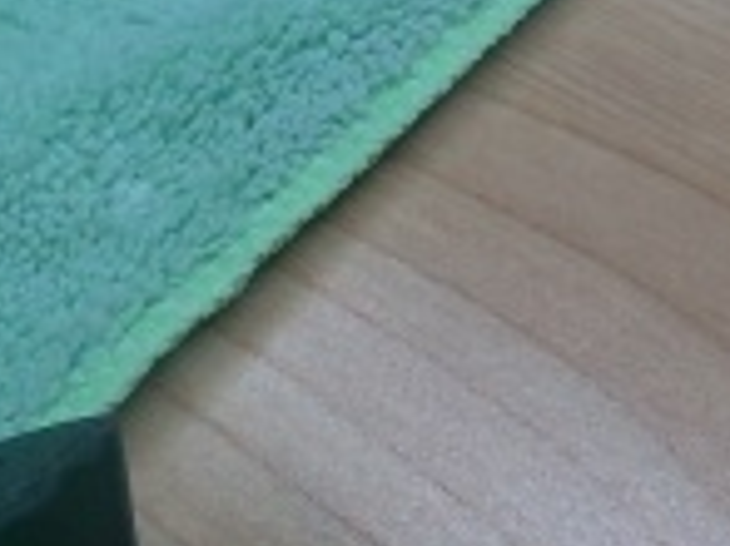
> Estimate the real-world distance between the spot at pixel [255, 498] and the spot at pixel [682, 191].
About 5.6 centimeters
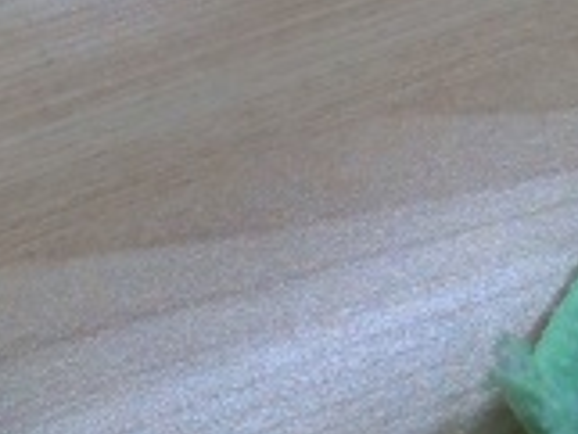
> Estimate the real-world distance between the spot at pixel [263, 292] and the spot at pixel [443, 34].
About 5.4 centimeters
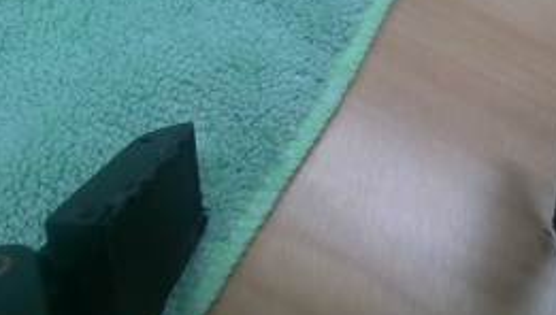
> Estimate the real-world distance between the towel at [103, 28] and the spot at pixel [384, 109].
About 6.7 centimeters
